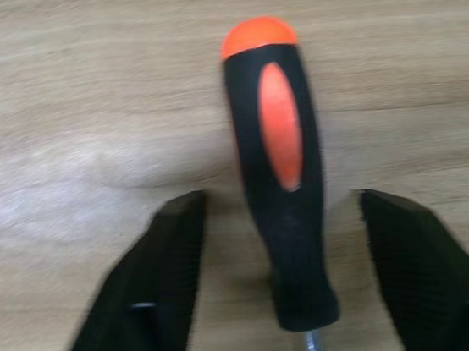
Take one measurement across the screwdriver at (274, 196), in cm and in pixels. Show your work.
Real size ≈ 2.1 cm
Edge pixels: (247, 201), (321, 188)
Apparent size = sqrt((321 - 247)^2 + (201 - 188)^2) = 75 px
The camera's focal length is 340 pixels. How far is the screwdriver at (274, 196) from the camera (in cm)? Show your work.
Distance = focal length * real size / apparent size = 340 * 2.1 / 75 = 9.5 cm
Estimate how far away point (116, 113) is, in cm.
10.4
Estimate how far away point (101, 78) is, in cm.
10.4
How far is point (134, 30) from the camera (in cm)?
10.4
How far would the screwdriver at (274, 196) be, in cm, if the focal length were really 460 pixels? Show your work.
Distance = focal length * real size / apparent size = 460 * 2.1 / 75 = 12.9 cm
